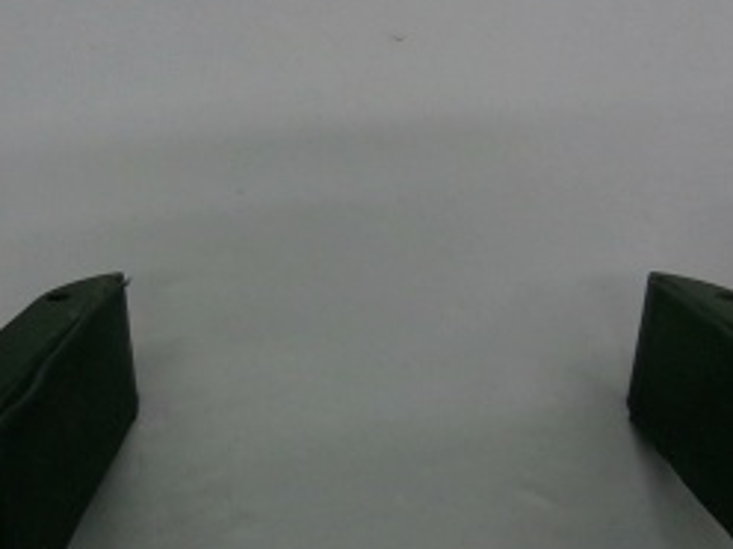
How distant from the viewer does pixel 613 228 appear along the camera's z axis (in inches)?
4.19

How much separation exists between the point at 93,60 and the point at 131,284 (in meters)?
0.06

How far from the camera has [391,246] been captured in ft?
0.34

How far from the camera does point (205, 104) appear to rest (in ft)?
0.40

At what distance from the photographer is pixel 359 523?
3.23 inches

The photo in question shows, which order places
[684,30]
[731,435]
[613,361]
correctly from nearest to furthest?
[731,435] < [613,361] < [684,30]

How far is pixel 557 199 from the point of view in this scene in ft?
0.36

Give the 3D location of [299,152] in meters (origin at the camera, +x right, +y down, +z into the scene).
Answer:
(-0.012, -0.022, 0.115)

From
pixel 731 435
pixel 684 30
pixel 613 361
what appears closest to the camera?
pixel 731 435

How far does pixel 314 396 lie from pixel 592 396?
0.128 ft

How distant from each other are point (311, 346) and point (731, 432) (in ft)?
0.17

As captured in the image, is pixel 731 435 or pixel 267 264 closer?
pixel 731 435

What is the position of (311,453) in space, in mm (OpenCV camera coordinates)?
(-7, 24, 86)

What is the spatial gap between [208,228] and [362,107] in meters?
0.04

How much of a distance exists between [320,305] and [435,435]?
0.03 m

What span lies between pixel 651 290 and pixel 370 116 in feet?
0.20

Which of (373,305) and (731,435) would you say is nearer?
(731,435)

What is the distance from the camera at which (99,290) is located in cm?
8.2

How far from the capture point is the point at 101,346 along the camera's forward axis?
7.9 centimetres

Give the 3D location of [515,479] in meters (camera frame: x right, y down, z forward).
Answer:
(0.019, 0.027, 0.086)

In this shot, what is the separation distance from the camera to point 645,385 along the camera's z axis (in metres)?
0.09

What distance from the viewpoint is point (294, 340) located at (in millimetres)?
94

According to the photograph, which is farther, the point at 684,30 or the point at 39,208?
the point at 684,30
